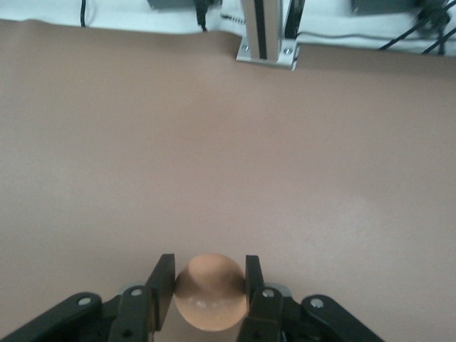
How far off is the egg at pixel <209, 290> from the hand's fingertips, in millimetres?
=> The fingertips are 15 mm from the egg at pixel <209, 290>.
